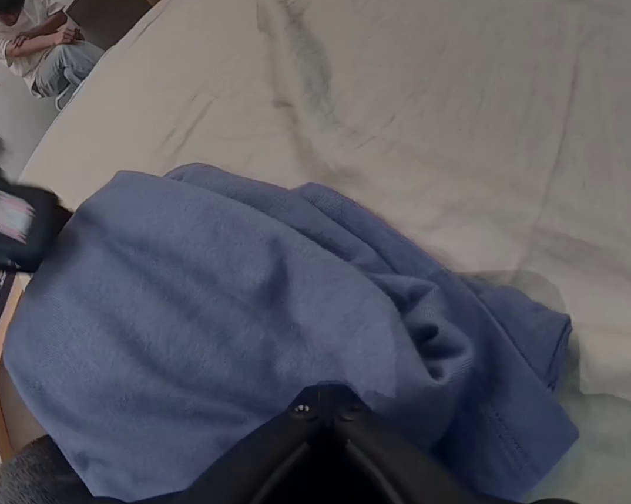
Q: From the camera, how far is pixel [186, 56]?
A: About 31.6 cm from the camera.
Q: what is distance of pixel [455, 245] to the camera
A: It's about 11.7 cm away.
Q: Give me the depth of pixel [457, 89].
A: That's 14.4 cm.
Q: Compute the depth difference, pixel [94, 135] minus pixel [116, 330].
A: 23.4 cm.
Q: Which is farther away in this picture, pixel [242, 257] or pixel [222, 116]?
A: Pixel [222, 116] is deeper.
Q: What distance separates pixel [186, 56] from pixel [457, 89]?
A: It's about 30.9 cm.
Q: How far apart are pixel [116, 330] and pixel [242, 257] in real space, point to point?
A: They're about 6.6 cm apart.
